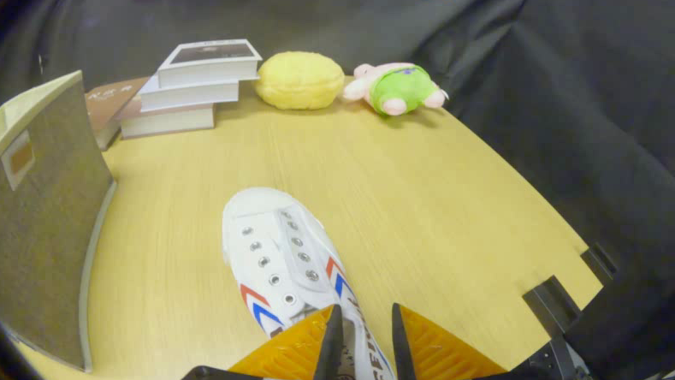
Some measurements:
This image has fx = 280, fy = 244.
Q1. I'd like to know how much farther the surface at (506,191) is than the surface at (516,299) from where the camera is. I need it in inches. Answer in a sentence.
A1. The surface at (506,191) is farther by 6.0 inches.

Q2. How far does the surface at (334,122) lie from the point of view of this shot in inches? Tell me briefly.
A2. Somewhere near 18.7 inches.

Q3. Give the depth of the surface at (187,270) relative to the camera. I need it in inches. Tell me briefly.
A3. Somewhere near 8.9 inches.

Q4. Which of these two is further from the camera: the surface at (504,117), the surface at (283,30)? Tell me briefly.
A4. Farther: the surface at (504,117)

